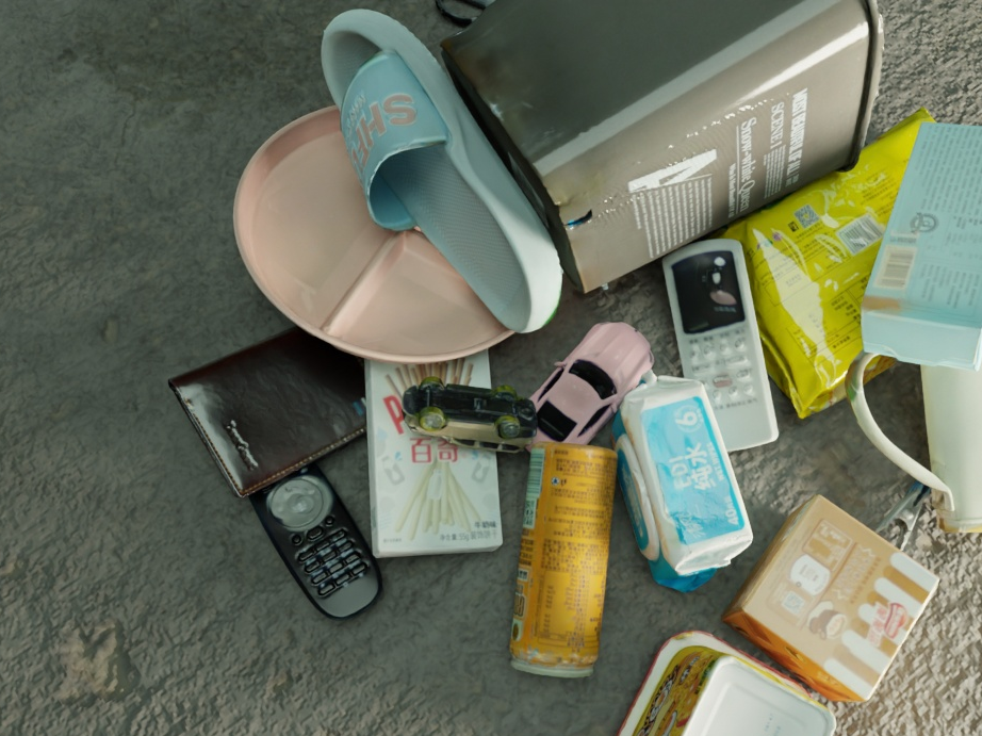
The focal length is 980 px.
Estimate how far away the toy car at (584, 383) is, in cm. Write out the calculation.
Opposite edges: (633, 327), (535, 442)
Real size across the line of sight ≈ 10.8 cm
Size in pixels = √((633 - 535)² + (442 - 327)²) = 151 px
Depth = focal length · real size / size in pixels = 980 · 10.8 / 151 = 70.1 cm
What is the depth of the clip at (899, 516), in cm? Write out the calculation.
Opposite edges: (928, 486), (889, 540)
Real size across the line of sight ≈ 4.7 cm
Size in pixels = √((928 - 889)² + (540 - 486)²) = 67 px
Depth = focal length · real size / size in pixels = 980 · 4.7 / 67 = 68.7 cm
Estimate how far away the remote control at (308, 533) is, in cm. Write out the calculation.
Opposite edges: (282, 478), (361, 612)
Real size across the line of sight ≈ 10.5 cm
Size in pixels = √((361 - 282)² + (612 - 478)²) = 156 px
Depth = focal length · real size / size in pixels = 980 · 10.5 / 156 = 66.0 cm
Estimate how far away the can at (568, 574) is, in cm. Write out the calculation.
Opposite edges: (574, 445), (552, 677)
Real size across the line of sight ≈ 15.2 cm
Size in pixels = √((574 - 552)² + (677 - 445)²) = 233 px
Depth = focal length · real size / size in pixels = 980 · 15.2 / 233 = 63.9 cm
